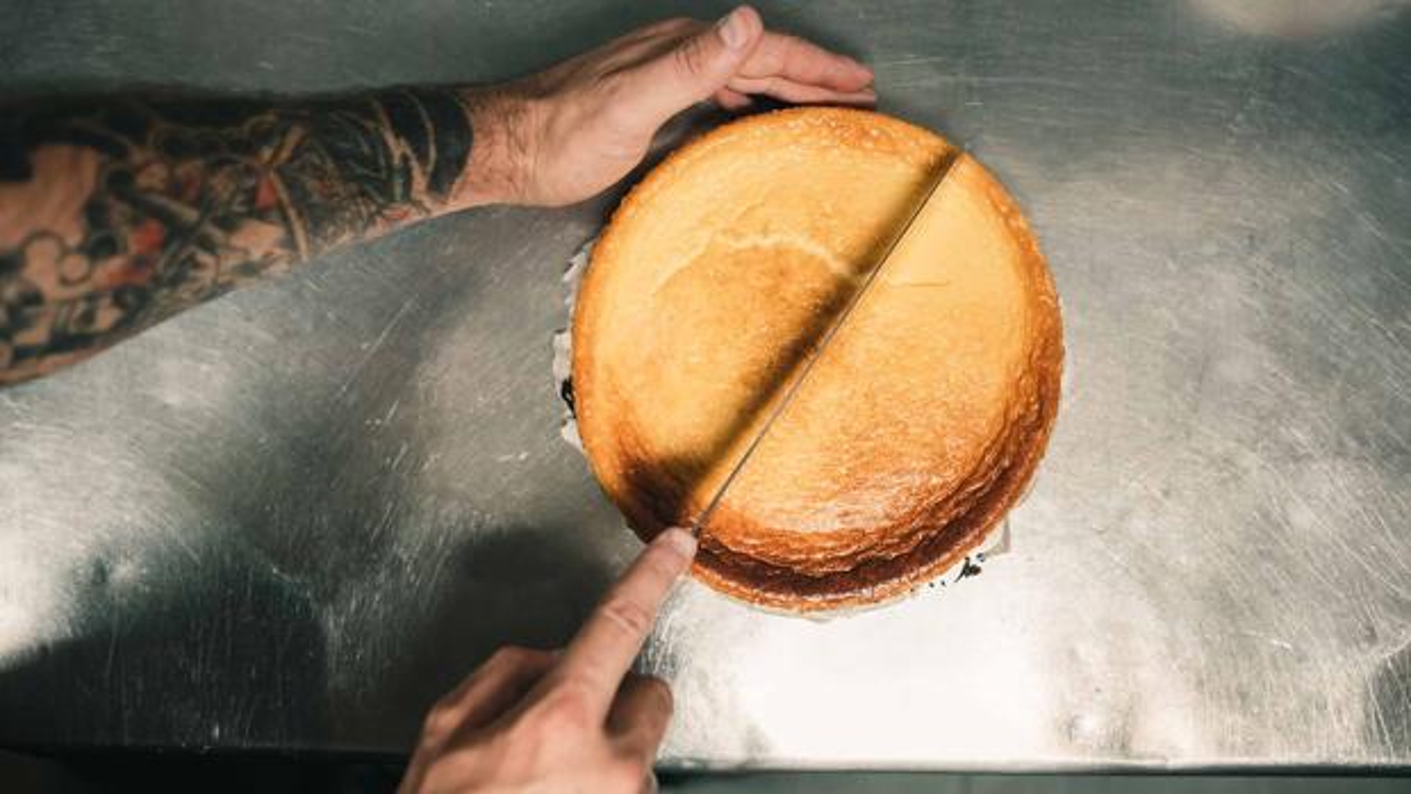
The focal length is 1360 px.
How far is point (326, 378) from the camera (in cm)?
82.6
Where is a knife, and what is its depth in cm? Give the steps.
Pixel: (822, 342)
Edge pixels: (695, 533), (959, 151)
Size in pixels = √((959 − 695)² + (533 − 151)²) = 464 px
Real size ≈ 22.4 cm
Distance = focal length × real size ÷ size in pixels = 1360 × 22.4 ÷ 464 = 65.7 cm
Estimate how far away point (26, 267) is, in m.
0.668
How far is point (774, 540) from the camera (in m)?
0.702
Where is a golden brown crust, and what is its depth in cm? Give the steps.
Pixel: (811, 278)
Edge pixels: (688, 146), (916, 583)
Size in pixels = √((916 − 688)² + (583 − 146)²) = 493 px
Real size ≈ 25.1 cm
Distance = focal length × real size ÷ size in pixels = 1360 × 25.1 ÷ 493 = 69.2 cm
